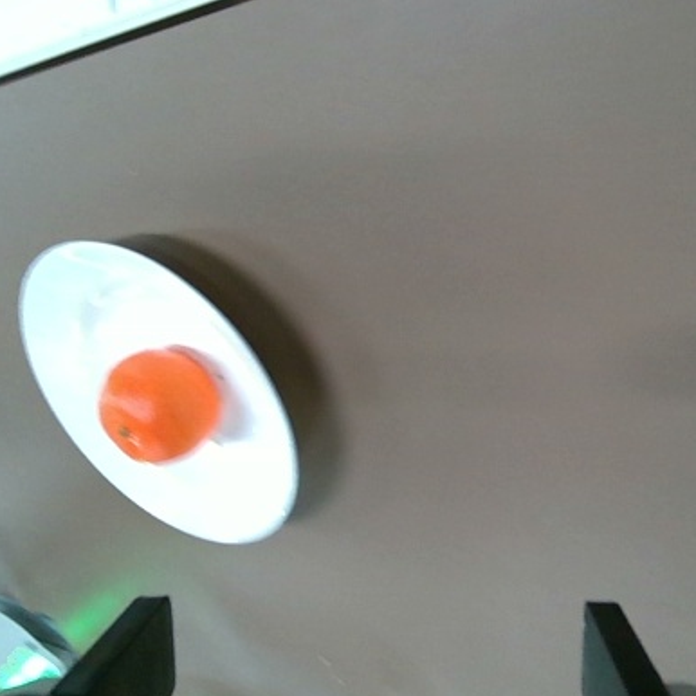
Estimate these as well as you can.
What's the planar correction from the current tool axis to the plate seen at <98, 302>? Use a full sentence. In the plane perpendicular to the gripper's axis, the tool must move to align with the plate seen at <98, 302> by 20 cm to the left and 7 cm up.
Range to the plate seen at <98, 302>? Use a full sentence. The plate seen at <98, 302> has a depth from the camera of 44 cm.
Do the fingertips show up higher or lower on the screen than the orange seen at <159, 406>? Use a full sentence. The fingertips are lower in the picture.
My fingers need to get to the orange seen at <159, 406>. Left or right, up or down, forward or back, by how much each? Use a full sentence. I can touch the orange seen at <159, 406> with my fingertips by moving 14 cm to the left, 1 cm up and 24 cm forward.
